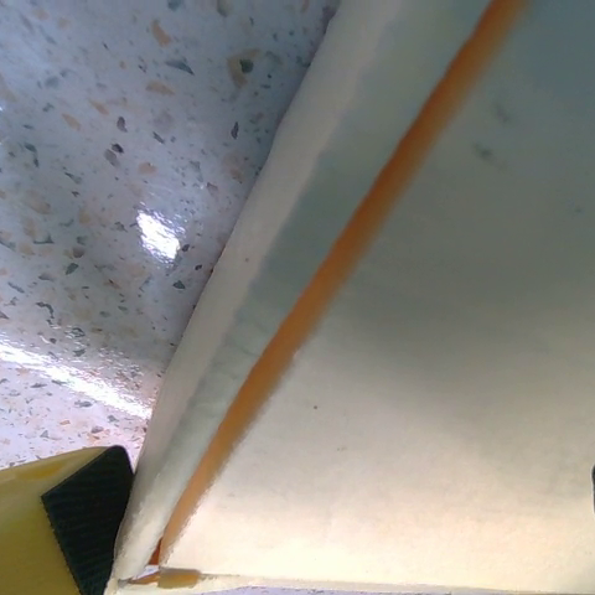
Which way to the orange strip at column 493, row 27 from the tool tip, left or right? To bring the tool in line with the orange strip at column 493, row 27, nudge it right.
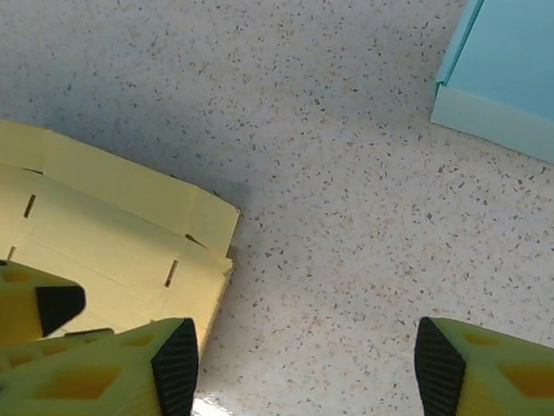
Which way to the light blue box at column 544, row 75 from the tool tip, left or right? To bring the tool in line with the light blue box at column 544, row 75, nudge it right.
